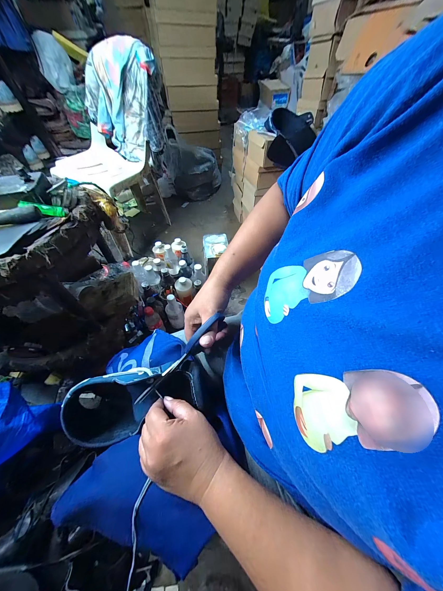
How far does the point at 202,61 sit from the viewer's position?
4.181 ft

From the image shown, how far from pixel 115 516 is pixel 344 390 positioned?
0.346 m

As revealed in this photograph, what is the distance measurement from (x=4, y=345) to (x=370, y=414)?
0.767 meters

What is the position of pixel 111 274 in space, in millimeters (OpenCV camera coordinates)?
(-355, -70, 659)

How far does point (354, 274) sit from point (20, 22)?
6.154 ft

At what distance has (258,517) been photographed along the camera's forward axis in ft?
0.624

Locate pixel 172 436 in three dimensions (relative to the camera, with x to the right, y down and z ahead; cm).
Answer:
(-5.5, 15.8, 22.6)

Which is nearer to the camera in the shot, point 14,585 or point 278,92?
point 14,585

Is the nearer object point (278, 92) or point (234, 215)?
point (234, 215)

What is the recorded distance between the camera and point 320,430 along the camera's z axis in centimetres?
14.1

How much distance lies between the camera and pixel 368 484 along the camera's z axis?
113 mm

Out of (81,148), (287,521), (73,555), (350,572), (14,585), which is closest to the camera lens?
(350,572)

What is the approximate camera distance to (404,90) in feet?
0.442

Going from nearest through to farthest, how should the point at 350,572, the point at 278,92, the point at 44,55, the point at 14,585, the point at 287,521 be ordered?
the point at 350,572, the point at 287,521, the point at 14,585, the point at 44,55, the point at 278,92

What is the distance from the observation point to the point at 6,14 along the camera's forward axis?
0.931m

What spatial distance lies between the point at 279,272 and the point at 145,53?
1130 mm

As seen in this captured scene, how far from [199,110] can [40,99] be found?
94.1 centimetres

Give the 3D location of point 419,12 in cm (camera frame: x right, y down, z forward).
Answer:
(52.6, -75.0, 53.2)

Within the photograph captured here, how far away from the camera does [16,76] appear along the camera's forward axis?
105.9 cm

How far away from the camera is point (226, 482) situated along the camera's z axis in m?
0.212

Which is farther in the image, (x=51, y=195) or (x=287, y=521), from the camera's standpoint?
(x=51, y=195)

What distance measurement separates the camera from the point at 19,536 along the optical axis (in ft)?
1.233

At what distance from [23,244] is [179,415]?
1.246 feet
